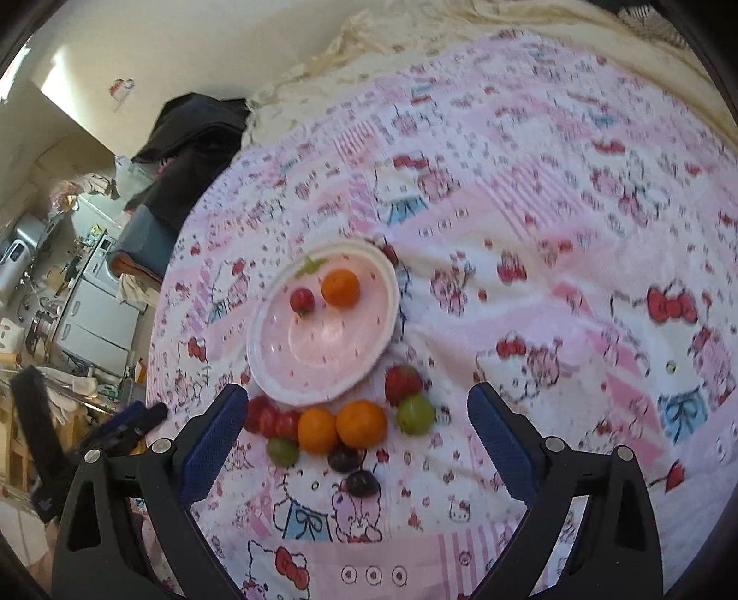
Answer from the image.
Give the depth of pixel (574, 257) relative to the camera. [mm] 183
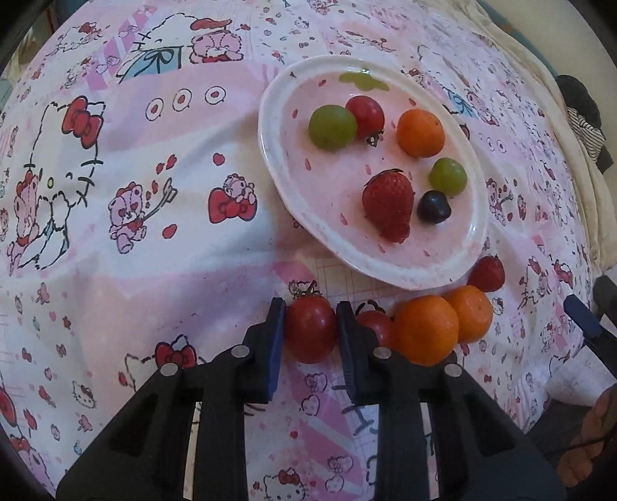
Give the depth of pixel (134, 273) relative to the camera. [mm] 90
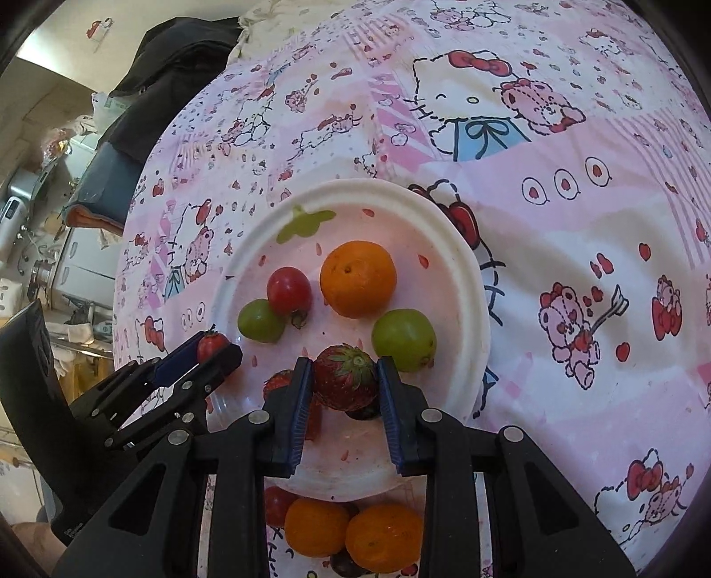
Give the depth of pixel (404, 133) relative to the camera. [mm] 151
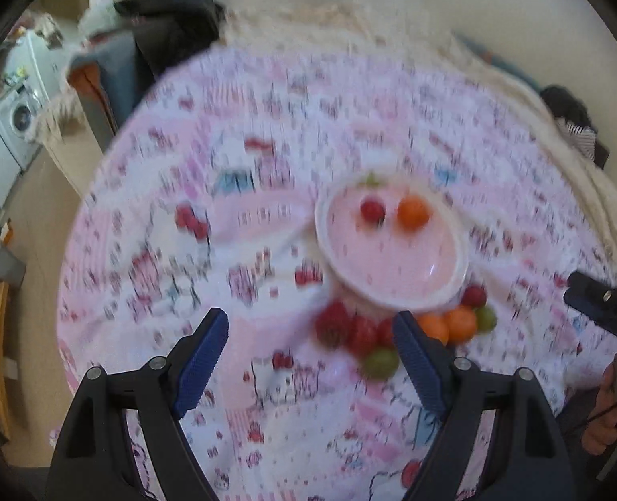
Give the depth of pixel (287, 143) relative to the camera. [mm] 329
